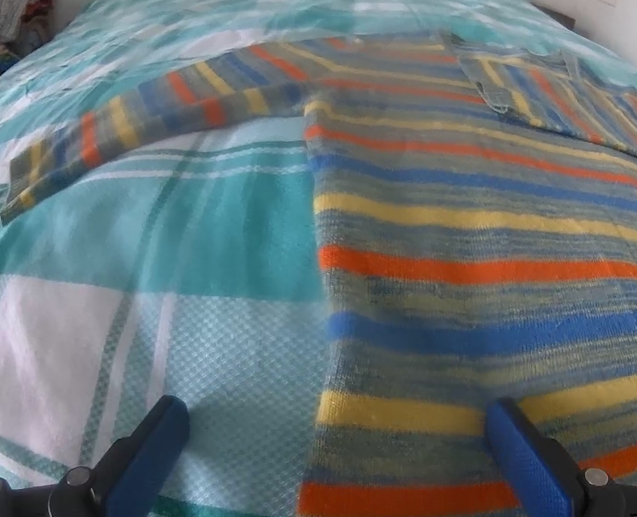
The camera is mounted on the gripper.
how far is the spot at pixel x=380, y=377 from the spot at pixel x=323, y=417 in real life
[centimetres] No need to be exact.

2

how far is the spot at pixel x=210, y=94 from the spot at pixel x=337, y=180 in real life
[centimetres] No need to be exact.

15

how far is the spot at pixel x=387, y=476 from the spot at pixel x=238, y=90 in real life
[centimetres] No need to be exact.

25

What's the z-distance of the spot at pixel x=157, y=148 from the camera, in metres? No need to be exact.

0.19

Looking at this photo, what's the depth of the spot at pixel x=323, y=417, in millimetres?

90

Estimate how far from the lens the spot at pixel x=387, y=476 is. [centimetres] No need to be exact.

8

